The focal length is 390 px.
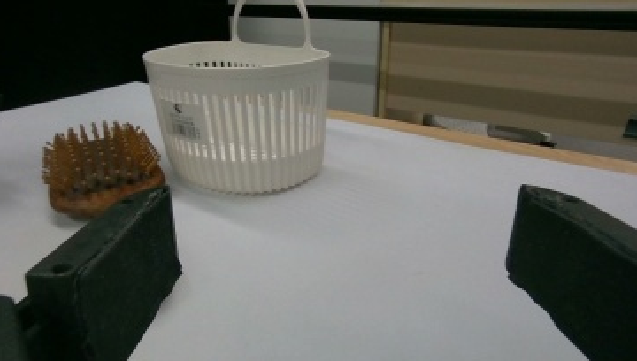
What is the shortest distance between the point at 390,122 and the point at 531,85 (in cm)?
97.1

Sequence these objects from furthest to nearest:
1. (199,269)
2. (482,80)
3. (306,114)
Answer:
1. (482,80)
2. (306,114)
3. (199,269)

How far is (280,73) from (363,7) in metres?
0.982

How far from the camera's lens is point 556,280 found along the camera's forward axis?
86mm

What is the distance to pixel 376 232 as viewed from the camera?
26.3cm

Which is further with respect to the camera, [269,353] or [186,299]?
[186,299]

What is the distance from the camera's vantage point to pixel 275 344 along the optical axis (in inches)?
7.12

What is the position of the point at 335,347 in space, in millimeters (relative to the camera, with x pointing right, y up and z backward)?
(8, -78, -179)

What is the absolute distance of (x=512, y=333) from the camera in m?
0.186

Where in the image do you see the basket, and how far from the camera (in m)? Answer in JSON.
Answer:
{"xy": [239, 117], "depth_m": 0.277}

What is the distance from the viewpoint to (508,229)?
266mm

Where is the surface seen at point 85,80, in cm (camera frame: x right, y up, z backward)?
(-57.2, 24.6, -92.5)

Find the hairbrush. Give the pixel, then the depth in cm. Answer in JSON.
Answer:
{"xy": [101, 167], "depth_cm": 28.7}

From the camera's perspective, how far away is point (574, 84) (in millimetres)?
1188

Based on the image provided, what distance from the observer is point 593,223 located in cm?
8.0

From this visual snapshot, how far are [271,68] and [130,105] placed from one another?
376 millimetres

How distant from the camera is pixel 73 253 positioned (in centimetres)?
6.4

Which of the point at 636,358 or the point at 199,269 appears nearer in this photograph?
the point at 636,358

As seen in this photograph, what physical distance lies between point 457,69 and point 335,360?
135.6cm
